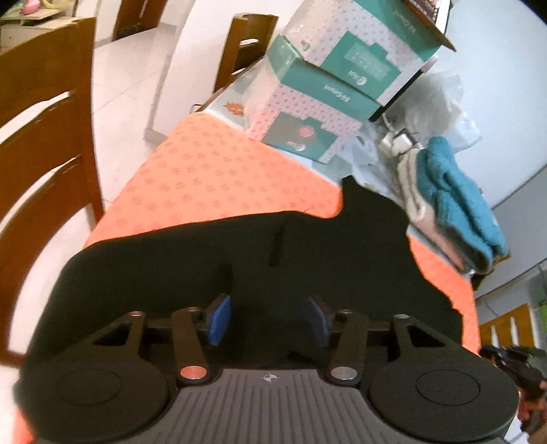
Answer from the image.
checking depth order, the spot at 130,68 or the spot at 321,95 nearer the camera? the spot at 321,95
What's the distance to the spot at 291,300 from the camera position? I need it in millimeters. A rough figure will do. approximately 252 mm
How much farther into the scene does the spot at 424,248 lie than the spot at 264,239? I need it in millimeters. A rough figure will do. approximately 221 mm
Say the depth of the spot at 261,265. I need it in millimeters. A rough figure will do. approximately 256 mm
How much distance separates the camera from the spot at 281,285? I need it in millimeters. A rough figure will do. approximately 255 mm
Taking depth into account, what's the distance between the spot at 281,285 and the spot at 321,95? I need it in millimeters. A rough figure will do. approximately 263 mm
